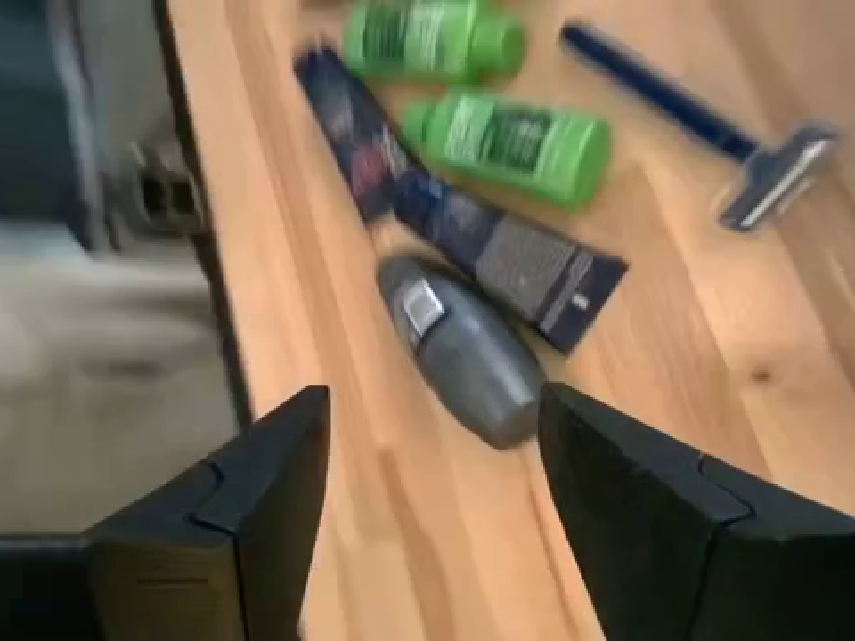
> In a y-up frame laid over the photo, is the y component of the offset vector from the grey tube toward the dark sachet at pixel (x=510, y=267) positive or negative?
positive
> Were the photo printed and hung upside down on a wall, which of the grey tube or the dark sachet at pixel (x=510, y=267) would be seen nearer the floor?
the dark sachet
